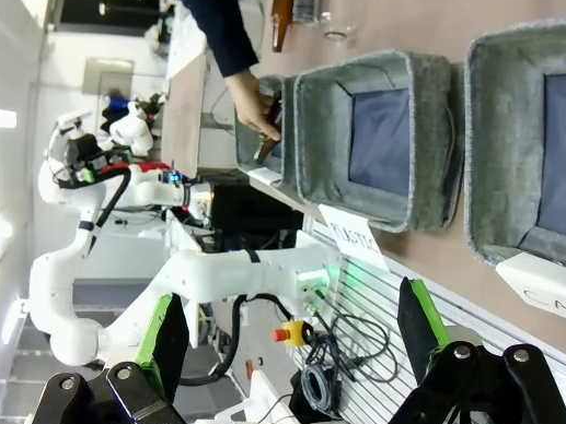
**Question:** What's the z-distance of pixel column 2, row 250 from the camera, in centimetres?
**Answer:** Pixel column 2, row 250 sits about 333.8 centimetres away.

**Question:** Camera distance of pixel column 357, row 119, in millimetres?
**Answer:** Maybe 672 millimetres.

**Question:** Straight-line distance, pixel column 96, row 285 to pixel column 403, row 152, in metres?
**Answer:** About 5.385 metres.

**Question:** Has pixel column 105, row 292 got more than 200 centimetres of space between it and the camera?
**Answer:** yes

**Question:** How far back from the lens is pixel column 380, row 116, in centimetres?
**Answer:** Depth: 61.9 centimetres.

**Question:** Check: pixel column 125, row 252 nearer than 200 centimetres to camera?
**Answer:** no

